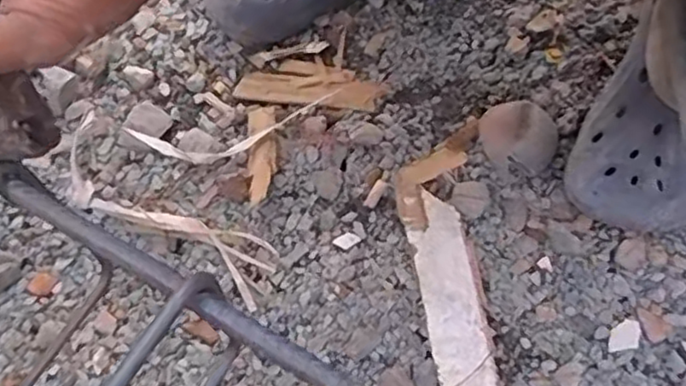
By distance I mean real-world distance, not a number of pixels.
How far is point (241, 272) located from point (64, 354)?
13.7cm

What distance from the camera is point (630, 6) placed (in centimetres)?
58.2

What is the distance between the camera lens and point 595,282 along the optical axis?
0.47 meters

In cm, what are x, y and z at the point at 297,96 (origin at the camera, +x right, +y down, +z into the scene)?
(-4.0, -8.4, 58.0)

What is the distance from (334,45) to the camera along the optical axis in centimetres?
60.5

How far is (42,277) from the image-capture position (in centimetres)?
51.7

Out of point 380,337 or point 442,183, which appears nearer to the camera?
point 380,337

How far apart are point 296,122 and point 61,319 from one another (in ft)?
0.77

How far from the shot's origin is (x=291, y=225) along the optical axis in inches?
20.66

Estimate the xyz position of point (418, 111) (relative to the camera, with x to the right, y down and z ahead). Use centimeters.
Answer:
(6.3, -6.8, 56.1)

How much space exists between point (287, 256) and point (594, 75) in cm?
29.4

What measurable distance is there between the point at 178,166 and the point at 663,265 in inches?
14.77

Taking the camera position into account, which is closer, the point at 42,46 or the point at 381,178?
the point at 42,46

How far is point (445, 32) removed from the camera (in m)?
0.60

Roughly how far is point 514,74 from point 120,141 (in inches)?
13.27

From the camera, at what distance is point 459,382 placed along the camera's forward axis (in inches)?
17.15

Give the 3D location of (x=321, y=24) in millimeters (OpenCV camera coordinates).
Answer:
(-20, -156, 617)

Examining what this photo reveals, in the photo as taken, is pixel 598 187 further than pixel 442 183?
No

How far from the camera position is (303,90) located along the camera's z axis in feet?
1.91

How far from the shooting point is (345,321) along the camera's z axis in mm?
471

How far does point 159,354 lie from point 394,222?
0.20 metres

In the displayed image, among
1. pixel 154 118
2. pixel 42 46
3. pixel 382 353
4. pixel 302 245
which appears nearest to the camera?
pixel 42 46

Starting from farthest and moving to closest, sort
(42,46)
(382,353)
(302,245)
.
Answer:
(302,245), (382,353), (42,46)
